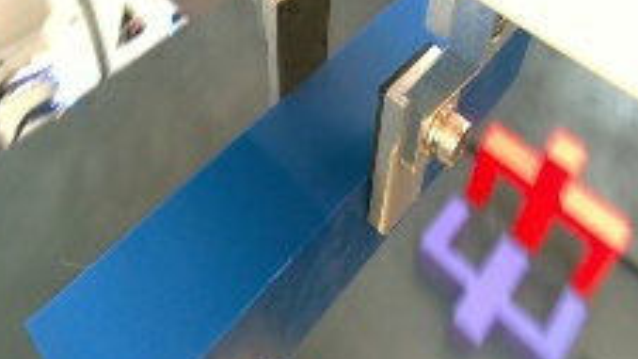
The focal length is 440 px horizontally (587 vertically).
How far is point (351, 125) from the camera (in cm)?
15.5
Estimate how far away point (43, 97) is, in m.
0.57
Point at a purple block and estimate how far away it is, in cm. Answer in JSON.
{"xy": [486, 301], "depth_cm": 43.5}
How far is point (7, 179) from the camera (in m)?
0.34
